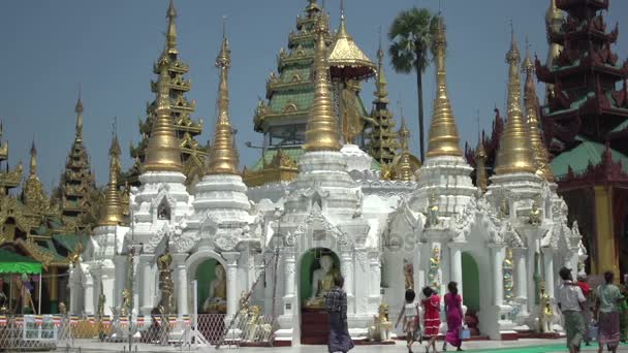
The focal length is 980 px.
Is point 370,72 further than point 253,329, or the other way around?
point 370,72

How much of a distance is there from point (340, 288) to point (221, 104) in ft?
56.7

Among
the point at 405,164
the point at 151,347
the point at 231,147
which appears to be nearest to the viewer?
the point at 151,347

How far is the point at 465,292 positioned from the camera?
30641mm

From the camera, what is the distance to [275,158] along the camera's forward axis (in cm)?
4709

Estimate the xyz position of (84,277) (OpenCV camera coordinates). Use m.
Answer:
(-9.77, 4.28, 41.62)

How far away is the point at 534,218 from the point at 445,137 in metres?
3.85

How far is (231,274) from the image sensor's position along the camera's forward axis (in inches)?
1163

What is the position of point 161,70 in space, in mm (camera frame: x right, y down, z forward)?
(-6066, -4216, 39000)

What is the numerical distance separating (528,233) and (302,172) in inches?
300

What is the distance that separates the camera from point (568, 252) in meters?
33.1

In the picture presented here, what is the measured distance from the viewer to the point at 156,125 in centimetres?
3591

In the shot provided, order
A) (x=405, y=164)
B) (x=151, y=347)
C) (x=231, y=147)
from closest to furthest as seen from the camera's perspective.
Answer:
(x=151, y=347), (x=231, y=147), (x=405, y=164)

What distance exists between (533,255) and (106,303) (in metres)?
17.7

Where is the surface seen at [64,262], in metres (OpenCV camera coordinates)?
(-14.60, 5.05, 57.31)

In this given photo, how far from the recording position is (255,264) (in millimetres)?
29844

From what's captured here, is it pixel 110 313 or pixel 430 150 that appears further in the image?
pixel 110 313

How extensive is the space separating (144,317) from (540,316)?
1245 centimetres

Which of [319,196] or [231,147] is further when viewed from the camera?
[231,147]

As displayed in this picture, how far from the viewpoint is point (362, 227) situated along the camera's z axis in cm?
2770

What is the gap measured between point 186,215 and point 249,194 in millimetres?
3602

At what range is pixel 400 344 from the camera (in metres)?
26.9

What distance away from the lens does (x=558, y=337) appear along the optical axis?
30.0 m
